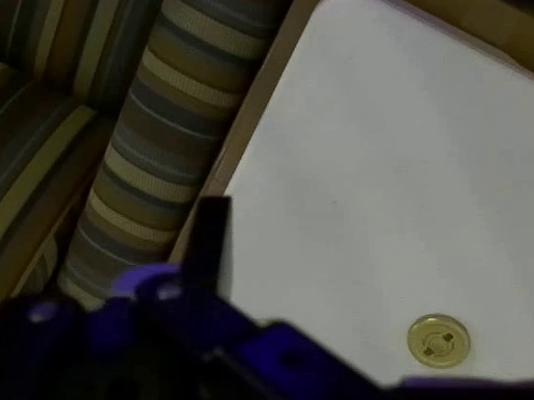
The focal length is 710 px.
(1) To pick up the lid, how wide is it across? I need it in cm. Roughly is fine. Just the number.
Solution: 7
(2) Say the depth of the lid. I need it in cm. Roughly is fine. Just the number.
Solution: 78
